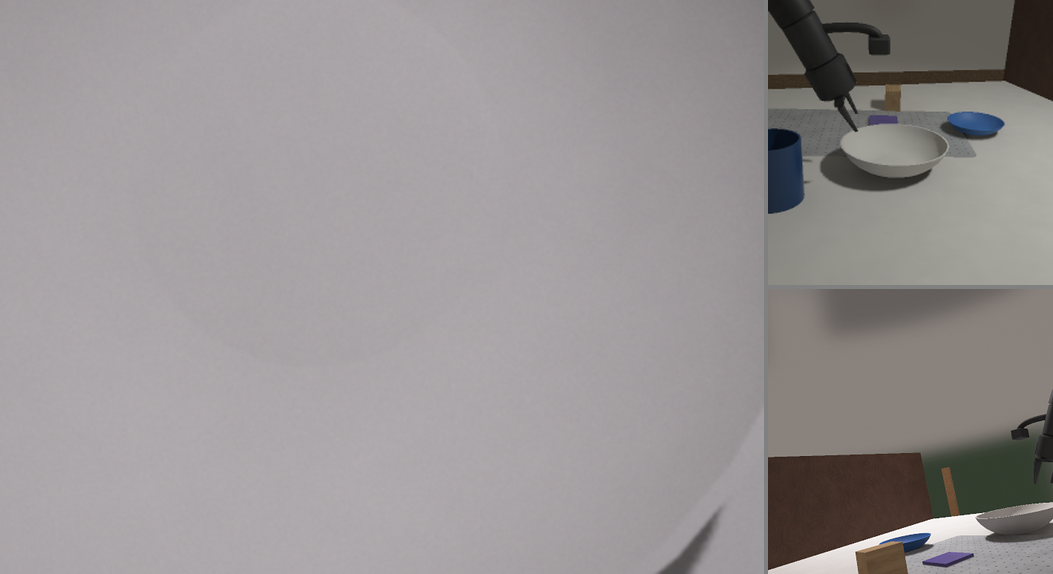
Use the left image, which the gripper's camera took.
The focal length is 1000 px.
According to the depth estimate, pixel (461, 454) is 20 centimeters from the camera.
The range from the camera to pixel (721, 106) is 18 centimeters.
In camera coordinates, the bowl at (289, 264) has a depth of 21 centimeters.
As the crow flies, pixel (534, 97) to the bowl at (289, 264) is 6 centimeters.
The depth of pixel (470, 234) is 21 centimeters.
